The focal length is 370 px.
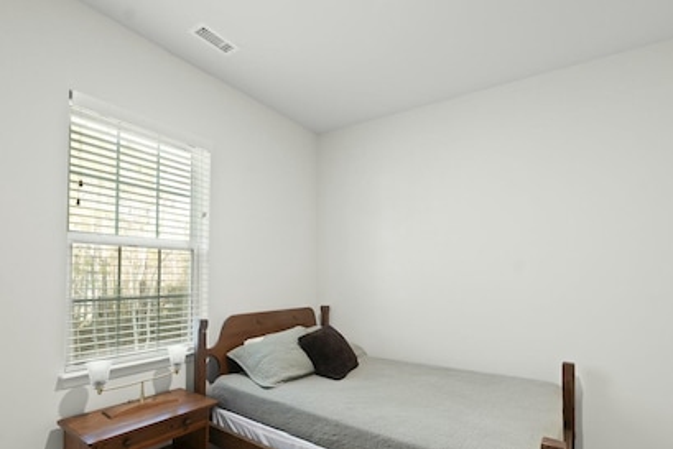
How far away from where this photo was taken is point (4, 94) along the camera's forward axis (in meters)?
1.75

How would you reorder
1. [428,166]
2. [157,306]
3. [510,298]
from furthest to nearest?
[428,166]
[510,298]
[157,306]

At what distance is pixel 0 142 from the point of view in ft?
5.60

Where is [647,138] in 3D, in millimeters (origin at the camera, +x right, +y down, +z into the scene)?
(1950, -501, 2536)

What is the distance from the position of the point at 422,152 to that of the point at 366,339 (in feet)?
5.85

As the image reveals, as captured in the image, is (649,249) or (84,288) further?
(649,249)

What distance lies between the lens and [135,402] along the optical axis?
6.59 ft

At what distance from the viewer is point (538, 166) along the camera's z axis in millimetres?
2854

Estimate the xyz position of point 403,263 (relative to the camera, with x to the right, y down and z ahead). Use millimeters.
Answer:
(587, 391, 3305)

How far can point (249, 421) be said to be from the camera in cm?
209

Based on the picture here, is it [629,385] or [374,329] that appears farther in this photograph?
[374,329]

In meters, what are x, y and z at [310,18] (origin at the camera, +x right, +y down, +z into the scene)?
(-0.17, -1.16, 2.30)

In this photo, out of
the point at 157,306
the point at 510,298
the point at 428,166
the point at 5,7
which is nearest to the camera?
the point at 5,7

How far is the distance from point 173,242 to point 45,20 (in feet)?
4.36

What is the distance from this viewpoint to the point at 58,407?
1.73 meters

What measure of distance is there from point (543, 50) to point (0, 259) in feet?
11.0

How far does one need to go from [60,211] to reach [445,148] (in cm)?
278

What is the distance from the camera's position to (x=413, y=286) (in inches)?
127

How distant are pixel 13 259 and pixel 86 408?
35.1 inches

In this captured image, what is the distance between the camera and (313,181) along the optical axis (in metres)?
3.89

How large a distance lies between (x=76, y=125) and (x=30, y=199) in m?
0.50

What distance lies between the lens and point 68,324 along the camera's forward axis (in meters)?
1.83

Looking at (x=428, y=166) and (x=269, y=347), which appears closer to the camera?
(x=269, y=347)
